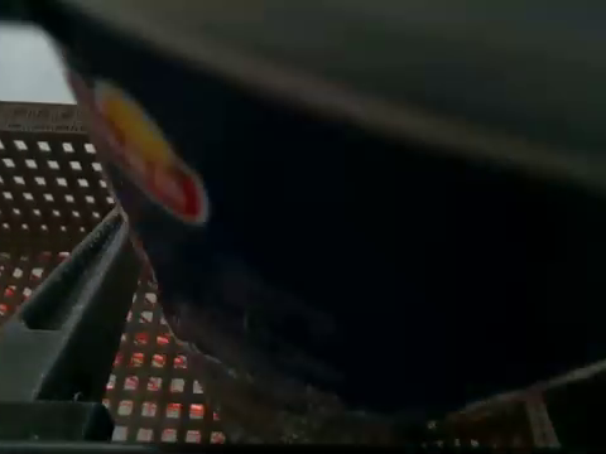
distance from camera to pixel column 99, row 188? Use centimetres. 20.3 centimetres or so.
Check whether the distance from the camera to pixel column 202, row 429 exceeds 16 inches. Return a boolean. False
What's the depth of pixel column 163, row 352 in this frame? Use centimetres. It's about 19.5 centimetres away.
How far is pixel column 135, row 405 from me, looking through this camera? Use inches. The depth is 7.2 inches.
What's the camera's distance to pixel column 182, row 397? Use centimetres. The camera is 18.6 centimetres from pixel column 182, row 397.
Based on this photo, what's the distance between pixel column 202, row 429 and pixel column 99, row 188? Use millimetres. 126 millimetres
